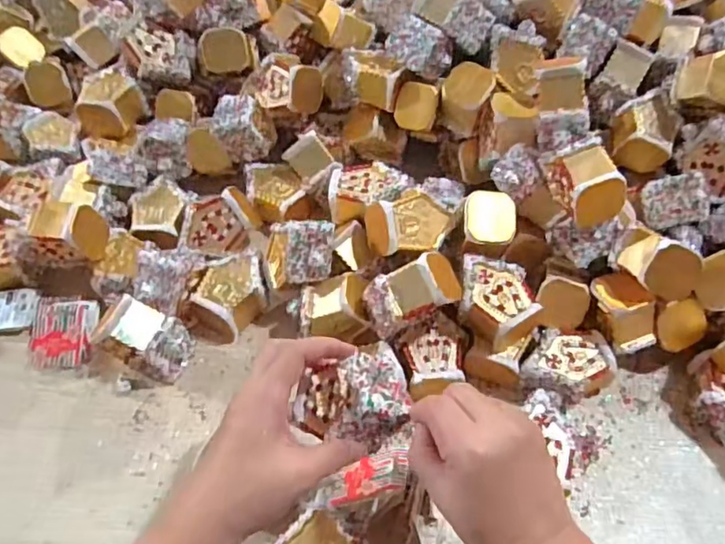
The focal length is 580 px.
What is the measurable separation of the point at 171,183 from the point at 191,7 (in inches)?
8.04

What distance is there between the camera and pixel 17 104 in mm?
721

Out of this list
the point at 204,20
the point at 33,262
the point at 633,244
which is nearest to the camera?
the point at 633,244

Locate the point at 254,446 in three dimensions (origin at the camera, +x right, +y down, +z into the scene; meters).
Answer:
(-0.063, 0.104, 0.347)

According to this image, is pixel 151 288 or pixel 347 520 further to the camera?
pixel 151 288

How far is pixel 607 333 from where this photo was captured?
0.520m

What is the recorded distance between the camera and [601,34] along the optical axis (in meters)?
0.586

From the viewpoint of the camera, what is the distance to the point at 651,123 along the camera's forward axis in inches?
22.74

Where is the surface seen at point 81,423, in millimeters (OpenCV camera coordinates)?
(-252, 136, 535)

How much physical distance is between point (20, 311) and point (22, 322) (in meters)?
0.012

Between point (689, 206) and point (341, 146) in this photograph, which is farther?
point (341, 146)

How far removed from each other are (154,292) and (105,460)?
0.497 ft

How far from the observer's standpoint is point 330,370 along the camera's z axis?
1.342 ft

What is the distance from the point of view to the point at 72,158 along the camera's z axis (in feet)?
2.197

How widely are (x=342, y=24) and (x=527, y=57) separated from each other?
0.688 feet

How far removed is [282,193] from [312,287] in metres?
0.137

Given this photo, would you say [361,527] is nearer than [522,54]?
Yes

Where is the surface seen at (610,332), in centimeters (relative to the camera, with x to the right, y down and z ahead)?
(22.7, 5.5, 51.6)

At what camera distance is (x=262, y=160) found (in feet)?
2.135

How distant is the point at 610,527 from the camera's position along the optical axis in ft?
1.560

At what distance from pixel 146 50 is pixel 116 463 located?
0.441 metres

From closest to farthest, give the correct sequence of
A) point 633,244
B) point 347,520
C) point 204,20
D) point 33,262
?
1. point 347,520
2. point 633,244
3. point 33,262
4. point 204,20

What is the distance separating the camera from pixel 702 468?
49.7 centimetres
